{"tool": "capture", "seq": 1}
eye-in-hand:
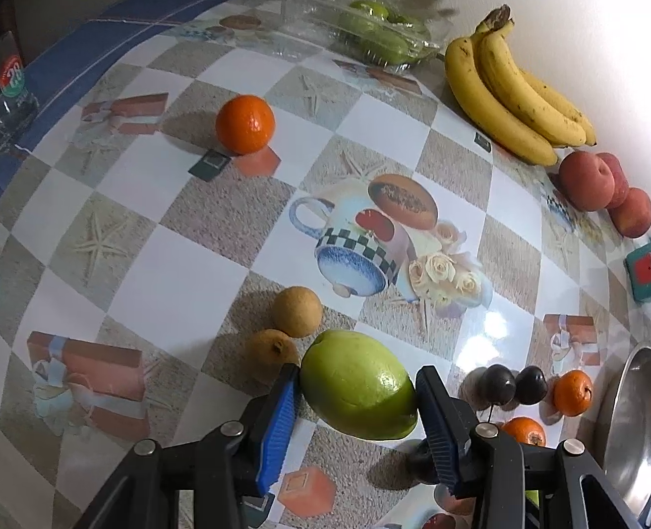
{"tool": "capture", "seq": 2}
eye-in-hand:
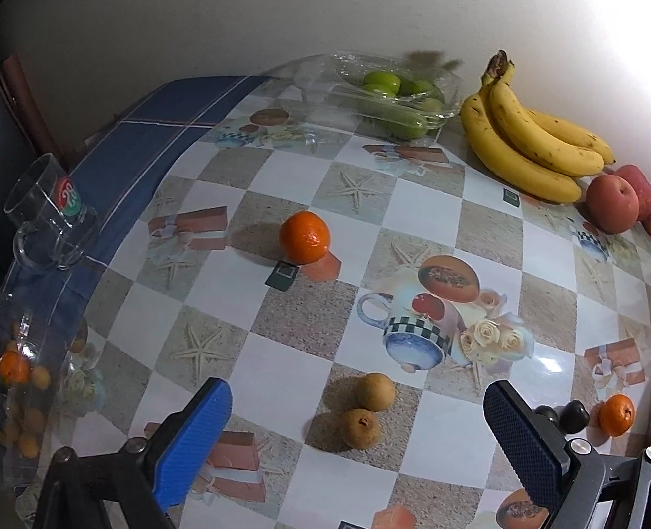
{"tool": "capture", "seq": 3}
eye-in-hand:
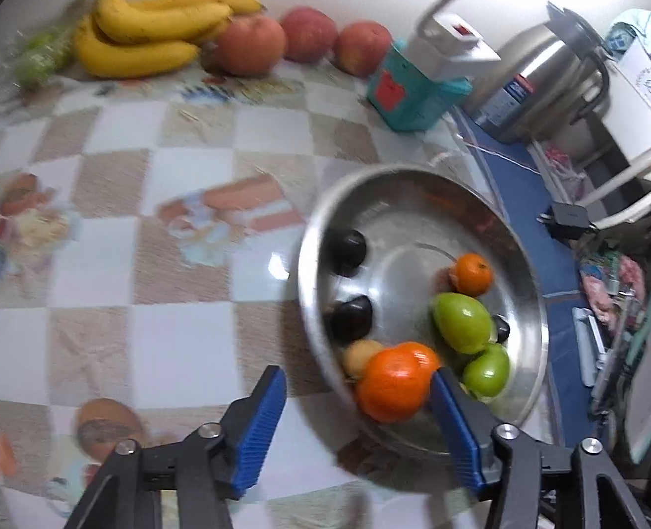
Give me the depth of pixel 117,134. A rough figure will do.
19 cm.
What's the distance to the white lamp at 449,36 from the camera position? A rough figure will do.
18 cm.
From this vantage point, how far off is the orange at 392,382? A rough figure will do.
13 cm.
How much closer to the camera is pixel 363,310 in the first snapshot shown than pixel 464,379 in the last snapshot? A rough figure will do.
3 cm.
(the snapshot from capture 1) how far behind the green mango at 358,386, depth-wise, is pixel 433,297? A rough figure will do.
8 cm.
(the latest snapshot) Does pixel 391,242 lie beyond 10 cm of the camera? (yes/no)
Yes.
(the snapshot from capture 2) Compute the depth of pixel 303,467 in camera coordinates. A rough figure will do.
17 cm.
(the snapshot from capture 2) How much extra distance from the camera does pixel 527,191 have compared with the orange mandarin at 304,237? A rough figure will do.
5 cm.
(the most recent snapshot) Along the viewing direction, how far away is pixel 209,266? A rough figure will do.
18 cm.
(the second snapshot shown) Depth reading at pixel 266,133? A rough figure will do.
34 cm.
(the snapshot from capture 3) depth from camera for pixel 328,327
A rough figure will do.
18 cm.
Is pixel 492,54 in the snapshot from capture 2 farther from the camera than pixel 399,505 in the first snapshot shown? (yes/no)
Yes.
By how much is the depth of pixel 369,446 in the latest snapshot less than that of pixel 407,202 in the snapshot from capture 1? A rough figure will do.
4 cm.
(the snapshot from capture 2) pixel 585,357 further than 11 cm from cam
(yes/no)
Yes.
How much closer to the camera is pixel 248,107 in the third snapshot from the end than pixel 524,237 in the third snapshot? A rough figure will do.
16 cm.
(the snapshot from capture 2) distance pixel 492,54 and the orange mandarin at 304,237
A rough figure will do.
35 cm.
